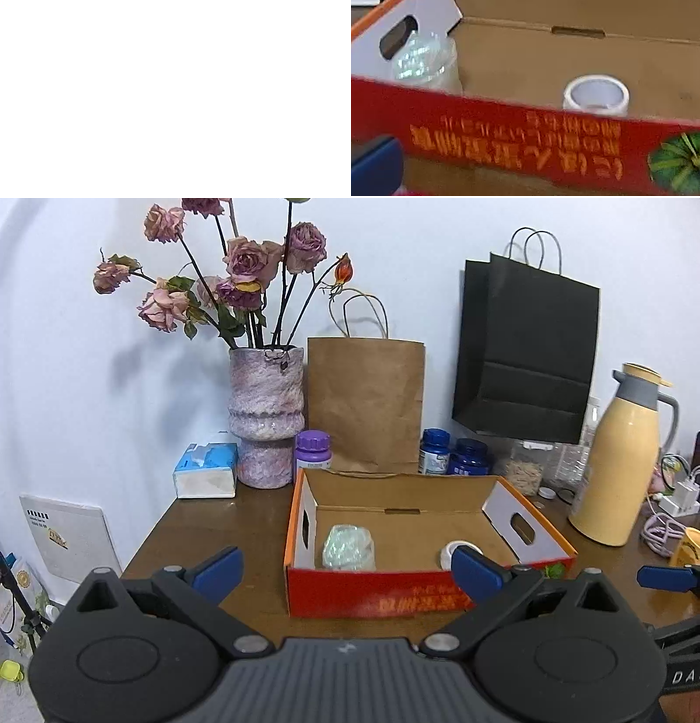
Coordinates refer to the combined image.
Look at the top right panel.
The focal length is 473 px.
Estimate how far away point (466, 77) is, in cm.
44.0
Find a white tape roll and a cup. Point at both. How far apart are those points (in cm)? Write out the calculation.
White tape roll: pixel (596, 95), depth: about 37.6 cm
Cup: pixel (424, 63), depth: about 36.4 cm
Difference across the image: about 14.0 cm
Depth difference = 37.6 - 36.4 = 1.2 cm
Total distance = sqrt(difference across the image^2 + depth difference^2) = sqrt(14.0^2 + 1.2^2) = 14.1 cm
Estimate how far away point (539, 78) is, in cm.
43.2
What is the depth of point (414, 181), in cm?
31.4
